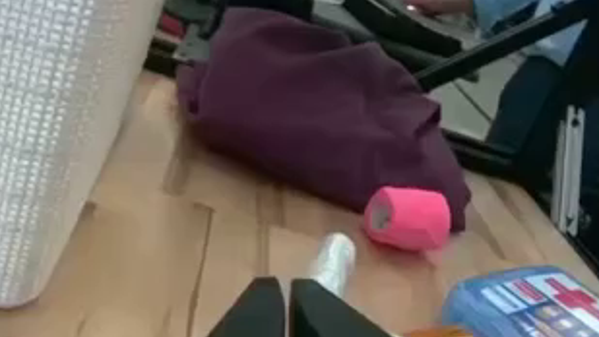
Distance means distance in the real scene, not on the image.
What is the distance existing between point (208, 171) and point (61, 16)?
0.286 meters

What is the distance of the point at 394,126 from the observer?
564 millimetres

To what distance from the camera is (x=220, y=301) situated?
0.356 meters

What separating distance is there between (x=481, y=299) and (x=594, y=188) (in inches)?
21.74

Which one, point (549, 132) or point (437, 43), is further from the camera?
point (437, 43)

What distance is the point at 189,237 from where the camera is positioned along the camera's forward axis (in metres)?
0.406

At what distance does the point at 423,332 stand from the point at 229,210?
0.550 feet

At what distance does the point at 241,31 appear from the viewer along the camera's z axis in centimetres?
54.2

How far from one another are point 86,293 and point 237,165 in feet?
0.761

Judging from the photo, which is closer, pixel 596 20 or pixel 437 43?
pixel 596 20

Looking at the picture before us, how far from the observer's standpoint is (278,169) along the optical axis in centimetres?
53.9

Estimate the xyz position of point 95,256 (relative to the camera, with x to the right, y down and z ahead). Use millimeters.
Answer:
(-118, 51, 349)

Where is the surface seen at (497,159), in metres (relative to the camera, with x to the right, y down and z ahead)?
(0.239, -0.010, 0.802)

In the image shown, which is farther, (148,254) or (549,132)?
(549,132)

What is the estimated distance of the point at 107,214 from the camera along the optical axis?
1.292 feet

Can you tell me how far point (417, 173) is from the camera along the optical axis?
0.561 m

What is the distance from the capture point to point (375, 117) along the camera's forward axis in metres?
0.563

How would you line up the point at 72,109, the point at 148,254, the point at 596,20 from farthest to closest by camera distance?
1. the point at 596,20
2. the point at 148,254
3. the point at 72,109

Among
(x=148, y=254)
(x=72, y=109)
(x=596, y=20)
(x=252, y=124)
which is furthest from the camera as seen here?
(x=596, y=20)

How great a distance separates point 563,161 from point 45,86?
66.1 cm

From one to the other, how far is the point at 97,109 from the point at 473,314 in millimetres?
253

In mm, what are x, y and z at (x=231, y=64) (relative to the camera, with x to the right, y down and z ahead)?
(-58, -86, 526)

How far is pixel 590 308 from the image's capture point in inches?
16.68
